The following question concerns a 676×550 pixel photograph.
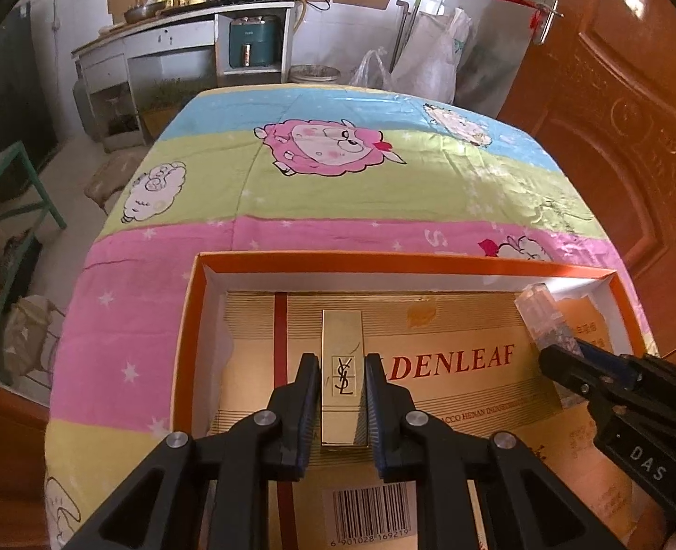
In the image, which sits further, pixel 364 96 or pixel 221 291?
pixel 364 96

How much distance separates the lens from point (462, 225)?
200mm

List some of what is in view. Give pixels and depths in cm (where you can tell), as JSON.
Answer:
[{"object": "kitchen counter", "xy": [196, 19]}, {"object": "orange-rimmed box", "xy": [393, 260], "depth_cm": 13.5}, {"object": "striped sheep-pattern cloth", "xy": [346, 185], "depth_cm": 20.8}, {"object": "gold lipstick case", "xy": [340, 345], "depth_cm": 11.7}, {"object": "brown wooden door", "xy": [638, 147]}]

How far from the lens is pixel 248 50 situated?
1.048 meters

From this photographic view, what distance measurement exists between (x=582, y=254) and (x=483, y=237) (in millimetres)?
139

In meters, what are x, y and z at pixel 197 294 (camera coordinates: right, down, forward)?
(-0.061, 0.008, 0.115)

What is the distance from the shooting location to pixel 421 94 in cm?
101.9

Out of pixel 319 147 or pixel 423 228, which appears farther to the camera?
pixel 319 147

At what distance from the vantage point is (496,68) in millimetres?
930

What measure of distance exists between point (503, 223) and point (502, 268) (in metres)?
0.088

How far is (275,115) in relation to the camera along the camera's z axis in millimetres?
269

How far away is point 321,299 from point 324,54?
1809 millimetres

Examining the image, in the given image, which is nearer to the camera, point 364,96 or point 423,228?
point 423,228

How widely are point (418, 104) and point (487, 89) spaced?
1.099 metres

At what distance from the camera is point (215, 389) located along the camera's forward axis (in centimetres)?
11.5

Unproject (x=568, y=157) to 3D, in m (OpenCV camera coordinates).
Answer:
(0.565, -0.300, 0.503)

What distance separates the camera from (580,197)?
29.2 cm

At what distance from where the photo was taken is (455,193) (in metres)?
0.222
